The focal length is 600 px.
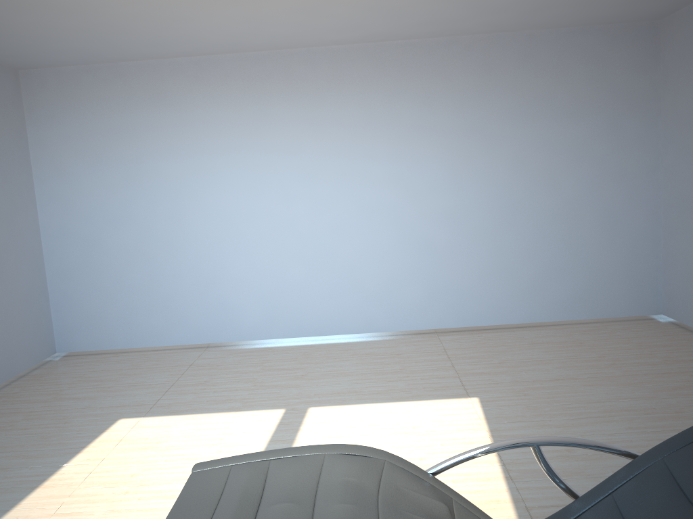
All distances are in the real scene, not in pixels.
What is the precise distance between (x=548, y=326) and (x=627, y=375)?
1.59m

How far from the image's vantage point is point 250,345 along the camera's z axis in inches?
245

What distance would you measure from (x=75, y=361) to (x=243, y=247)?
2051 mm

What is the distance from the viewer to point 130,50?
18.0ft

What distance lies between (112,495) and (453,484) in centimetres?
184

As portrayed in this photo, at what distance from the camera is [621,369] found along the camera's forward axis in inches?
185

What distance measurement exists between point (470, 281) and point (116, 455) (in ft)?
12.3

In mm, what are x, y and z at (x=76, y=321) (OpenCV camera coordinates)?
(-2822, 646, 6265)

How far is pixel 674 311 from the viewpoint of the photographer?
19.3 ft

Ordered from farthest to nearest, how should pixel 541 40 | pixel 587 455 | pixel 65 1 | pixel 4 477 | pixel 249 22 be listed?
pixel 541 40, pixel 249 22, pixel 65 1, pixel 4 477, pixel 587 455

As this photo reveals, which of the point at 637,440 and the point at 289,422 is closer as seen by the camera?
the point at 637,440

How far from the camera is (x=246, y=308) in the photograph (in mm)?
6210

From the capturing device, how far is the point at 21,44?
5.04 metres

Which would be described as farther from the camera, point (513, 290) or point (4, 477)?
point (513, 290)

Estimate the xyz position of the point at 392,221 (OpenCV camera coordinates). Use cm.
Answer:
(46, -38, 607)

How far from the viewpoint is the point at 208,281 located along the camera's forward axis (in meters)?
6.19

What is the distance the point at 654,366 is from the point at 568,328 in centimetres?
134

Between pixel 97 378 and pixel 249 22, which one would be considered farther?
pixel 97 378

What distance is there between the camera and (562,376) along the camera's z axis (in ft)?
15.2

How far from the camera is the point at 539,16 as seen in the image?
531cm

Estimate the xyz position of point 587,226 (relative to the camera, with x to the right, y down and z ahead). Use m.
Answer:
(2.42, -0.34, 6.03)

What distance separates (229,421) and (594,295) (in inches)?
155

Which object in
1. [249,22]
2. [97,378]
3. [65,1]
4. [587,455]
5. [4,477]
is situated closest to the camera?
[587,455]
